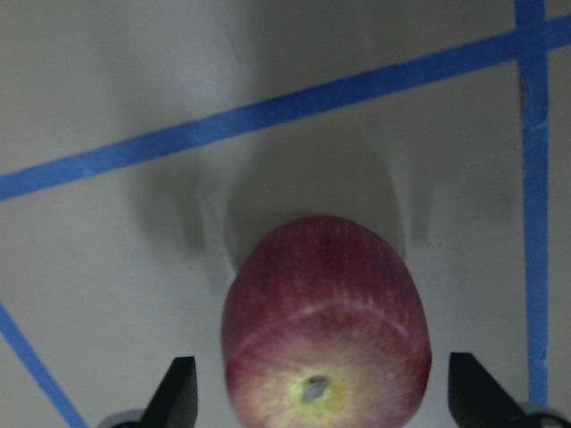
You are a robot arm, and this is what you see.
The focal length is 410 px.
Say the depth of the spot at pixel [327, 19]. Round it.

0.14 metres.

How far does the spot at pixel [552, 57] lie from the point of view of this shot? Round it.

0.15 metres.

Compute the depth of the spot at pixel [273, 290] in camera coordinates. Round it.

0.14 metres.

Is the spot at pixel [165, 144] at less than 0.06 metres from the camera? Reply YES or NO.

NO.

Distance of the spot at pixel [137, 88] from the lens? Round it.

0.15 metres.

Say which is nearer to the lens: the spot at pixel [533, 347] or the spot at pixel [358, 242].

The spot at pixel [358, 242].

Quick check: how far is the spot at pixel [165, 144] from the spot at pixel [533, 347]? Round it.

0.20 metres.

